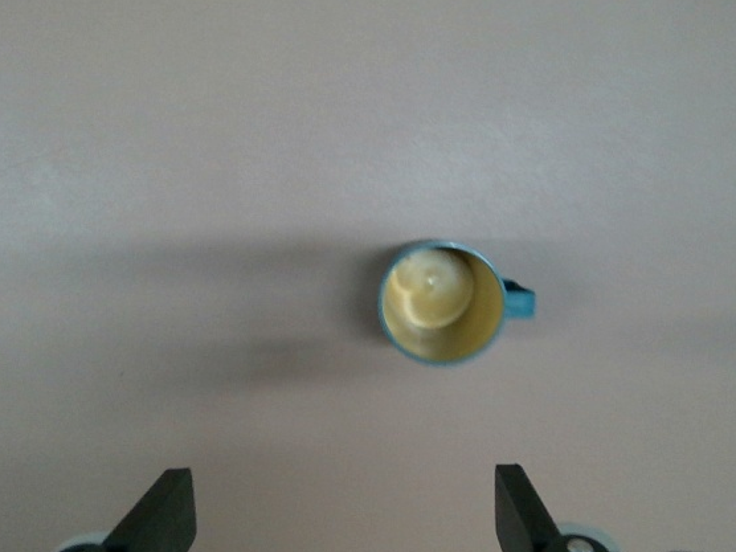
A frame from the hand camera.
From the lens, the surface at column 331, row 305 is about 0.431 metres away.
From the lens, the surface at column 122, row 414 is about 0.453 metres away.
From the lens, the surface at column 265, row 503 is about 0.456 metres away.
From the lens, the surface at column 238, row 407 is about 0.446 metres away.
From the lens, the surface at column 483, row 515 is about 0.448 metres away.
